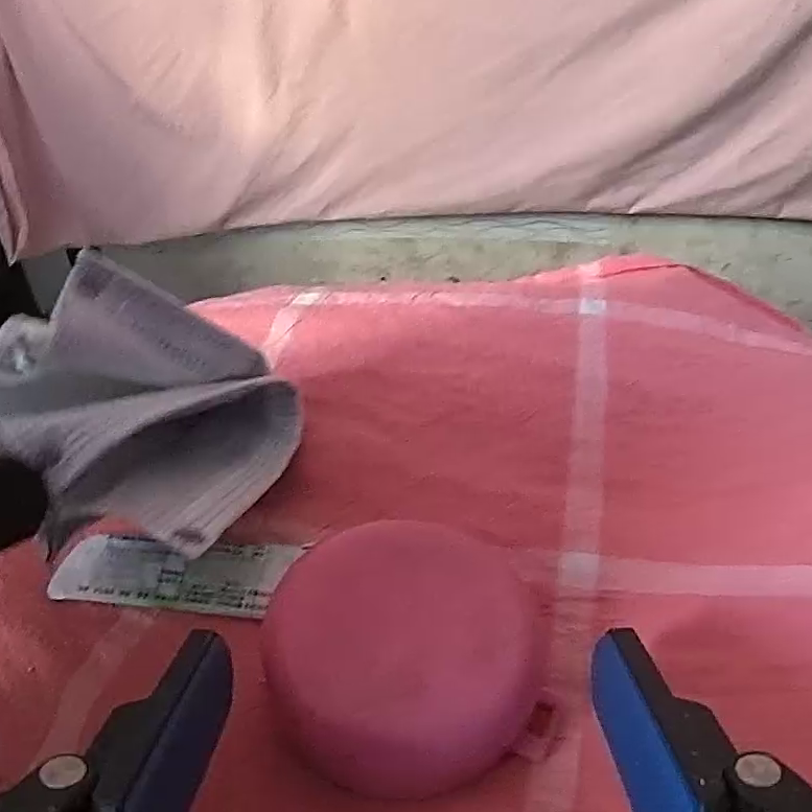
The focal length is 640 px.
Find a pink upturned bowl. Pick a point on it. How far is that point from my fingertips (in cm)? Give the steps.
Where the fingertips would meet: at (409, 657), depth ≈ 12.9 cm
Pink upturned bowl: at (401, 657), depth ≈ 10.9 cm
Forward = object depth - fingertip depth = 10.9 - 12.9 = -2.0 cm
Right of the fingertips ≈ -0.2 cm
Down from the fingertips ≈ -0.6 cm
Distance = √(forward² + right² + down²) = √((-2.0)² + (-0.2)² + (-0.6)²) = 2.1 cm
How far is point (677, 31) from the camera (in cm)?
68.1
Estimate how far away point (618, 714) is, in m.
0.095
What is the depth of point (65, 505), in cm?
14.0
